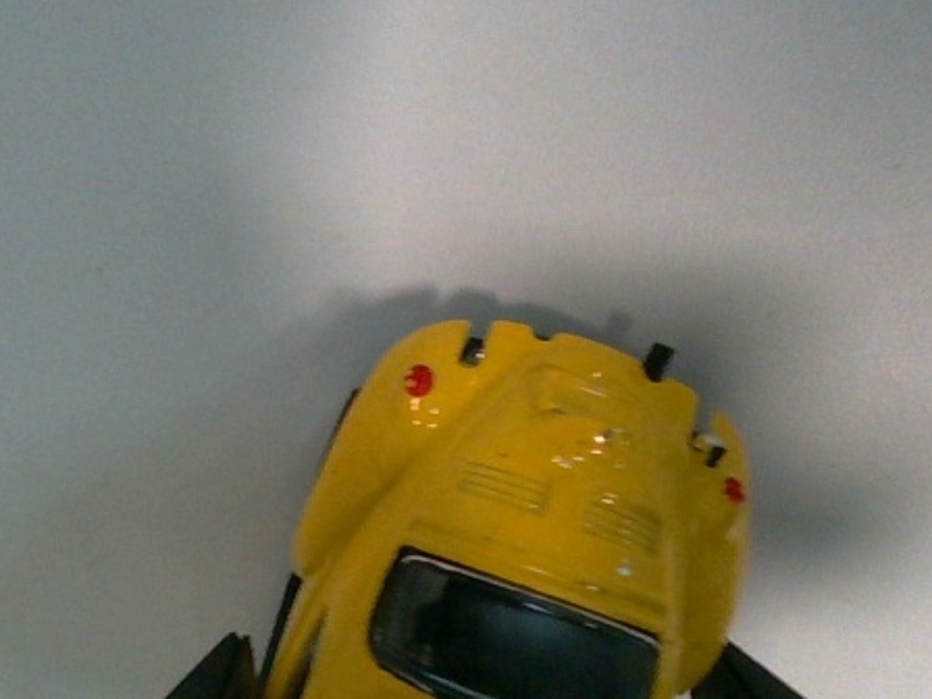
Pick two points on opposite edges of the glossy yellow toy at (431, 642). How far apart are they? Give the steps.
Physical size ≈ 3.9 cm
Endpoints: (288, 615), (680, 691)
Size in pixels = √((680 − 288)² + (691 − 615)²) = 399 px
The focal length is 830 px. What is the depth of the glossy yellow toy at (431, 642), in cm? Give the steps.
Depth = focal length × physical size ÷ size in pixels = 830 × 3.9 ÷ 399 = 8.1 cm
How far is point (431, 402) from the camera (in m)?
0.08
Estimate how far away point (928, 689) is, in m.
0.11
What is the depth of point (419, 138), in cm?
9.0
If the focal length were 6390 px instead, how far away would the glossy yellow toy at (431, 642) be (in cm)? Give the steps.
Depth = focal length × physical size ÷ size in pixels = 6390 × 3.9 ÷ 399 = 62.5 cm
